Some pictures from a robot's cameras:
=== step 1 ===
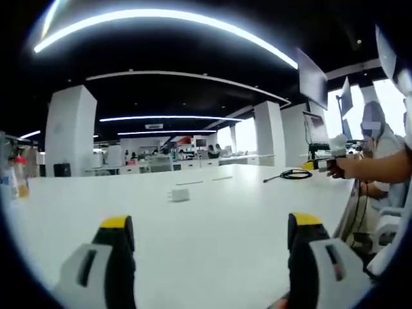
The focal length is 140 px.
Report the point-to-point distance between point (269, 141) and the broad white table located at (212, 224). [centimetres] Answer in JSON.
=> {"estimate_cm": 458.9}
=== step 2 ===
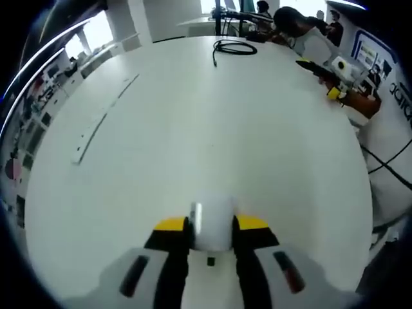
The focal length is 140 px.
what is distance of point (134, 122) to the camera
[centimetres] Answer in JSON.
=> {"estimate_cm": 21.2}
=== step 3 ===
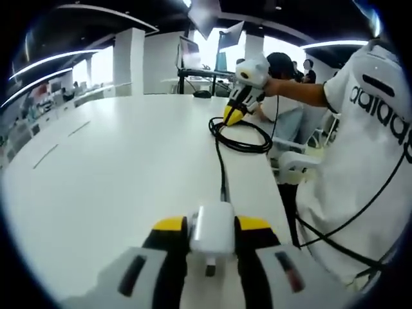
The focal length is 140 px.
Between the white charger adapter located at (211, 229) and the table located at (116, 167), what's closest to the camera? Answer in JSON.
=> {"estimate": "white charger adapter"}
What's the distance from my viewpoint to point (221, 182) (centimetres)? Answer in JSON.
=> {"estimate_cm": 18.1}
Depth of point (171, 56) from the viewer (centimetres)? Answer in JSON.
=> {"estimate_cm": 378.2}
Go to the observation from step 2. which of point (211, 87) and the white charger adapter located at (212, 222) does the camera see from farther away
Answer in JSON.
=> {"estimate": "point (211, 87)"}
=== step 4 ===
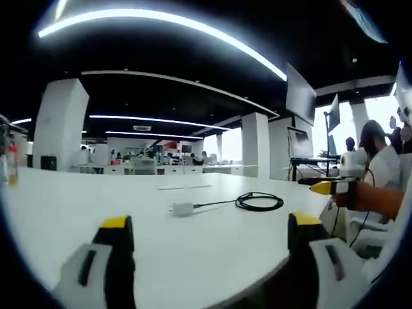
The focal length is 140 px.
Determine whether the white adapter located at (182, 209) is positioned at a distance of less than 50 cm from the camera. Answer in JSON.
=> {"estimate": true}
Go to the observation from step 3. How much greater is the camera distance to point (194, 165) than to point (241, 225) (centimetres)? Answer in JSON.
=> {"estimate_cm": 12.9}
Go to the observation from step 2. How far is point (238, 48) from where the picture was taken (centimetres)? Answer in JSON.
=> {"estimate_cm": 37.8}
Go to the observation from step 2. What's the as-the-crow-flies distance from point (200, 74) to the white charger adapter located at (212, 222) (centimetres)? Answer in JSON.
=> {"estimate_cm": 29.9}
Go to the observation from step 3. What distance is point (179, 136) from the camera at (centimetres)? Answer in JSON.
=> {"estimate_cm": 29.4}
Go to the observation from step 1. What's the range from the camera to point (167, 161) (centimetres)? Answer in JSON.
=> {"estimate_cm": 219.0}
